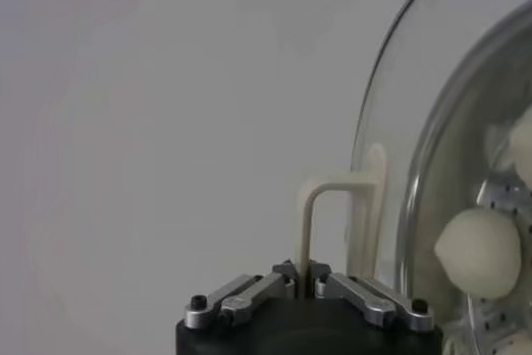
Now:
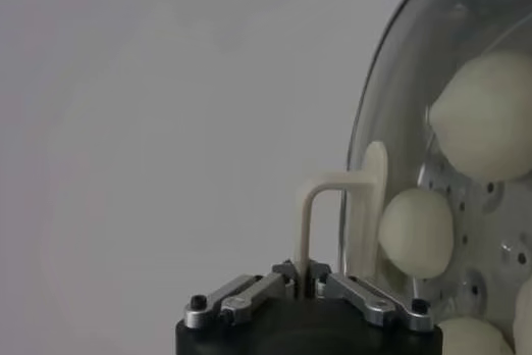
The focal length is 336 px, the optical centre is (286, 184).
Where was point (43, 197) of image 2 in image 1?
[107, 202]
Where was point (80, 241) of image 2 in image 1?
[137, 245]
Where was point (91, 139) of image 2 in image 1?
[154, 150]
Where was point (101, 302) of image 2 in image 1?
[152, 304]
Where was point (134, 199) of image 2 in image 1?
[189, 207]
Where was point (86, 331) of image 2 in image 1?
[136, 331]
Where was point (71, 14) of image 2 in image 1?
[146, 36]
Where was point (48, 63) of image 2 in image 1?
[122, 80]
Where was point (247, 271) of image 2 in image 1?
hidden
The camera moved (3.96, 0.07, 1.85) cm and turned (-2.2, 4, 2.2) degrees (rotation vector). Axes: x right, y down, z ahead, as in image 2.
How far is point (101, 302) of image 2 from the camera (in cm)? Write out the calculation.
Match in image 1: (152, 304)
Lens distortion: small
Without the rotation = (152, 304) rotated by (2.2, -4, -2.2) degrees = (131, 299)
Shift in x = 131 − 101 = 30 px
Pixels from centre = 131 − 286 = -155 px
Depth = (focal length × move right − pixels from centre × move ahead) ÷ shift = (336 × 3.96 − (-155) × 1.85) ÷ 30 = (1330.56 − (-286.75)) ÷ 30 = 1617.31 ÷ 30 = 53.9 cm
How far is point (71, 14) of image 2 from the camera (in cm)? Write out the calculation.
Match in image 1: (146, 36)
Lens distortion: small
Without the rotation = (146, 36) rotated by (2.2, -4, -2.2) degrees = (109, 21)
Shift in x = 109 − 71 = 38 px
Pixels from centre = 109 − 286 = -177 px
Depth = (focal length × move right − pixels from centre × move ahead) ÷ shift = (336 × 3.96 − (-177) × 1.85) ÷ 38 = (1330.56 − (-327.45)) ÷ 38 = 1658.01 ÷ 38 = 43.6 cm
